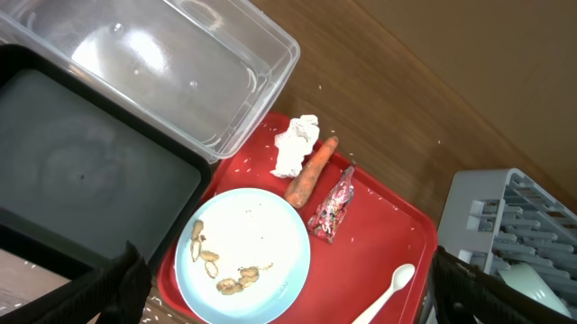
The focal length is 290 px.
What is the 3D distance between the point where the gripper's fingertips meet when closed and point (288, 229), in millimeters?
341

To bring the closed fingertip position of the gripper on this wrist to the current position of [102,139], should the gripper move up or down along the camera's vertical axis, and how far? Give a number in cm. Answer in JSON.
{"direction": "up", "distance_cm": 6.3}

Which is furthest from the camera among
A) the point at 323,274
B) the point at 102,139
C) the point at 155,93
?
the point at 323,274

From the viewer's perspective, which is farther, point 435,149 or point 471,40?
point 435,149

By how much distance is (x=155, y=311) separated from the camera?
14.13 inches

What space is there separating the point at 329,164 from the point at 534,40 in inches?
15.35

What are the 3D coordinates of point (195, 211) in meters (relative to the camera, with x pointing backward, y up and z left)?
(-0.388, -0.065, 0.125)

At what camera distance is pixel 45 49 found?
0.337 m

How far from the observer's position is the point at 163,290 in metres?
0.359

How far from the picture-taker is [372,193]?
19.99 inches

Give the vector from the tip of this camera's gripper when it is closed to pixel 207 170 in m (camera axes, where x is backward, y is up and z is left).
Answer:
(-0.300, 0.023, 0.109)

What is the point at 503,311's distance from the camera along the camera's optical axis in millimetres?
63

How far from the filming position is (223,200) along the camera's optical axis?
403 millimetres

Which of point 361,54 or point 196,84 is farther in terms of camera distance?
point 361,54

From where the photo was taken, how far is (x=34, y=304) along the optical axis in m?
0.060

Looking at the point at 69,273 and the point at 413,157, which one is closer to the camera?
the point at 69,273

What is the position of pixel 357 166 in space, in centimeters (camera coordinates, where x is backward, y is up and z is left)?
(-49.0, -0.7, -11.4)

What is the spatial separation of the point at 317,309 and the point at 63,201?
36.9 cm

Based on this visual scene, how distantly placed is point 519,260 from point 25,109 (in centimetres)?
80.7

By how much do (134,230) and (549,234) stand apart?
0.753m

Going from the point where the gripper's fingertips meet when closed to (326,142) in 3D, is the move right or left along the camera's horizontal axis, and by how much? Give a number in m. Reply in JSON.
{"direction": "right", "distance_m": 0.059}

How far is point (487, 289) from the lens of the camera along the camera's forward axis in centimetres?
6.8

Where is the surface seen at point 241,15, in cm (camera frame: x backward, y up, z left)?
(-37.3, 18.9, 6.2)

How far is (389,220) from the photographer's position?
513 millimetres

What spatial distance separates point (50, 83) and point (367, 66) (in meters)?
0.489

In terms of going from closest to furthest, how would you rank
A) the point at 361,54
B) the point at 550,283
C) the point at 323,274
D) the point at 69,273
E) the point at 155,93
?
the point at 69,273, the point at 155,93, the point at 323,274, the point at 361,54, the point at 550,283

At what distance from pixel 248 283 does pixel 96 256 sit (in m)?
0.190
